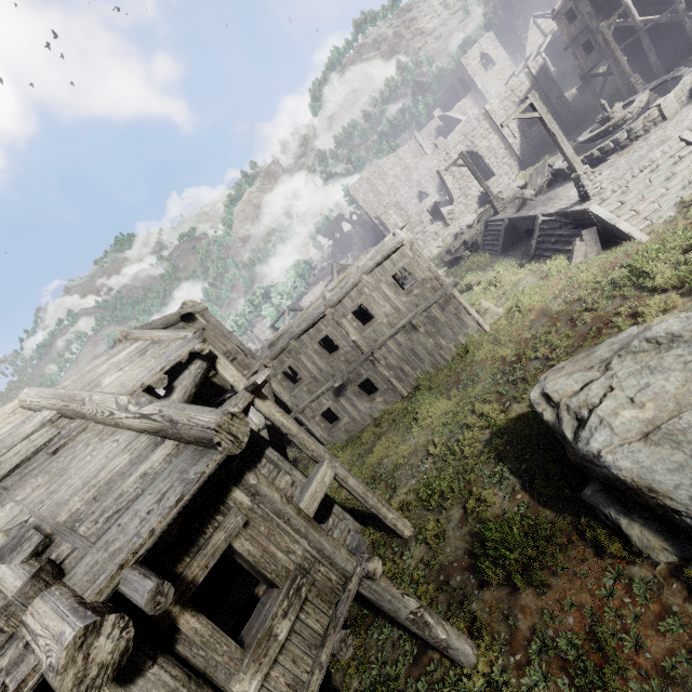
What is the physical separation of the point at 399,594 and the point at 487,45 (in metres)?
72.5

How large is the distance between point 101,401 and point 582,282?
15.1 m

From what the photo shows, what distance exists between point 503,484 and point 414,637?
12.5ft

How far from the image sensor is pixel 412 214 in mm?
47750

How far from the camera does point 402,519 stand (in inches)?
368

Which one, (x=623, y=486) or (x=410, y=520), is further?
(x=410, y=520)

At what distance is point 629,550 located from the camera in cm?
573

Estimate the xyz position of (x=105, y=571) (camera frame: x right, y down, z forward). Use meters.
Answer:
(-2.27, 2.12, 3.26)

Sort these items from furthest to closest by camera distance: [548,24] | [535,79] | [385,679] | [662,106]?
[548,24] → [535,79] → [662,106] → [385,679]

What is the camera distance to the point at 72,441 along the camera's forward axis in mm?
5512

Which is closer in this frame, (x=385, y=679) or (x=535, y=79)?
(x=385, y=679)

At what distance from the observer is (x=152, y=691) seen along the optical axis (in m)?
3.33

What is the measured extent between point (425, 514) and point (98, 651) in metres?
8.24

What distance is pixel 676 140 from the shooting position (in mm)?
12703

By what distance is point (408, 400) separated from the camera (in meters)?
15.5

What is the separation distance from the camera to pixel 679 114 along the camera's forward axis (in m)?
14.5

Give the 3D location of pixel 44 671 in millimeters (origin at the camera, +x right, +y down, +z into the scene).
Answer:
(-2332, 2525, 2680)

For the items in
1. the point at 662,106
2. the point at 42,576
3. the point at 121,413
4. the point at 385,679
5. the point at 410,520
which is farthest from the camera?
the point at 662,106

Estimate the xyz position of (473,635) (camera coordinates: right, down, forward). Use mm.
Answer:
(2355, 5362, 6414)

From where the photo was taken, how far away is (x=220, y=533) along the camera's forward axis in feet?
14.5

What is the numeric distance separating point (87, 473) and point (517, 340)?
1312cm

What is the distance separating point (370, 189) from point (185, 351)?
55.6 m

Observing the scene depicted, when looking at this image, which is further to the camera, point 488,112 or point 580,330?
point 488,112
